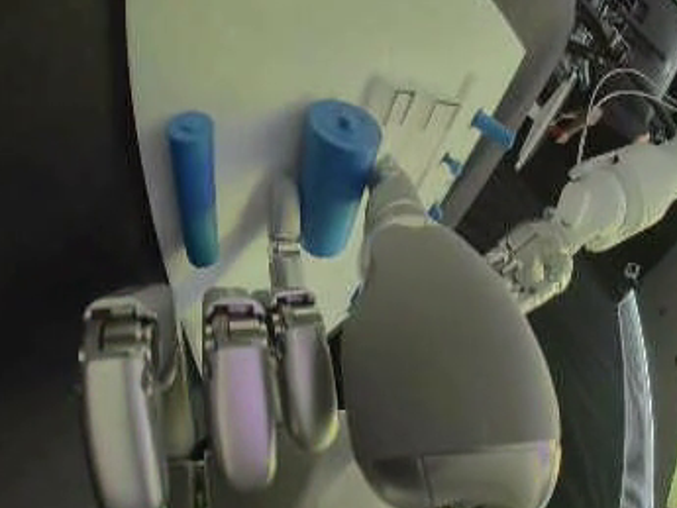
Question: After a horizontal mirror of the image, is the thinner blue peg found to the left or right of the fat blue cylinder seen at (334, 169)?
[A] right [B] left
Answer: A

Question: Which statement about distance from the camera is false: the fat blue cylinder seen at (334, 169) is nearer or the thinner blue peg is nearer?
[A] the thinner blue peg is nearer [B] the fat blue cylinder is nearer
Answer: B

Question: If the thinner blue peg were exchanged with the fat blue cylinder seen at (334, 169), would the thinner blue peg have to travel leftward in the camera's view?
[A] no [B] yes
Answer: A

Question: If a fog effect that thickens with distance were added to this image, which of the fat blue cylinder seen at (334, 169) or the thinner blue peg would stay more clearly visible?
[A] the thinner blue peg [B] the fat blue cylinder
Answer: A

